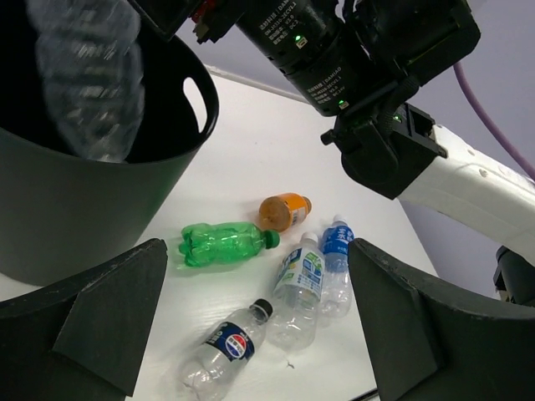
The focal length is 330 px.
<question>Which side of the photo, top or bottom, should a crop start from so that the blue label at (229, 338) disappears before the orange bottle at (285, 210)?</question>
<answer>bottom</answer>
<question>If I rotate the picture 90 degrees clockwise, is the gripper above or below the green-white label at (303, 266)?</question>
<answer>above</answer>
